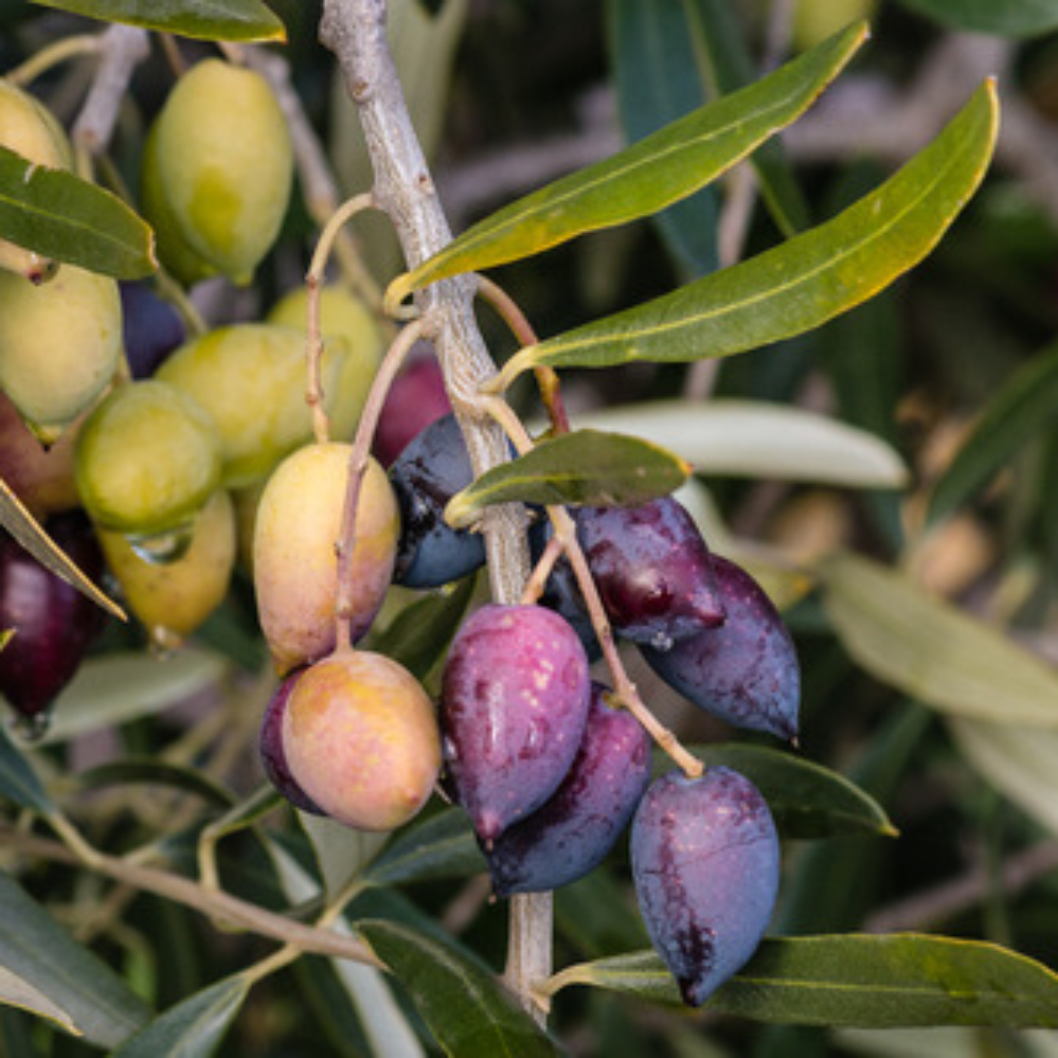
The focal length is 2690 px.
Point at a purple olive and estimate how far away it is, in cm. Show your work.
Location: (703, 875)
Endpoints: (703, 773), (703, 1002)
Span in the image = 1002 - 773 = 229 px
Real span ~ 2.2 cm
Depth = focal length * real span / span in the image = 2690 * 2.2 / 229 = 25.8 cm
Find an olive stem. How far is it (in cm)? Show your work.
Location: (360, 468)
Endpoints: (338, 646), (411, 322)
Span in the image = sqrt((411 - 338)**2 + (646 - 322)**2) = 332 px
Real span ~ 3.2 cm
Depth = focal length * real span / span in the image = 2690 * 3.2 / 332 = 25.9 cm
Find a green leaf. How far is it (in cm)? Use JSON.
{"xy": [862, 986], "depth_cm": 27.1}
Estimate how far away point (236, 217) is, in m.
0.335
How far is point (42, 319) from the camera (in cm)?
28.1
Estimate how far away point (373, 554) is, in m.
0.267
